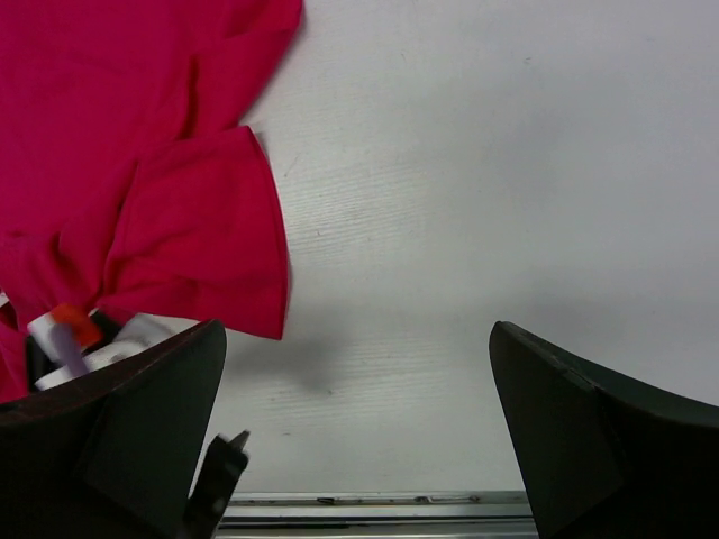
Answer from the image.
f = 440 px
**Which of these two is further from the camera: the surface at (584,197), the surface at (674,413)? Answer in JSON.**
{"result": "surface at (584,197)"}

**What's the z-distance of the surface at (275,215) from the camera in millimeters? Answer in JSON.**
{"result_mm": 388}

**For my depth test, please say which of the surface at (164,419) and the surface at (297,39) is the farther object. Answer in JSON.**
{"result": "surface at (297,39)"}

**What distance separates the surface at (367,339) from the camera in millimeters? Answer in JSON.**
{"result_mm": 380}

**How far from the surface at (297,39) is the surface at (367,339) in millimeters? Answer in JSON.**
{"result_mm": 265}

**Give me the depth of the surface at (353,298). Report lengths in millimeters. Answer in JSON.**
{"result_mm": 381}

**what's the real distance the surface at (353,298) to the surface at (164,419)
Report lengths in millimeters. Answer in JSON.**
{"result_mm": 279}

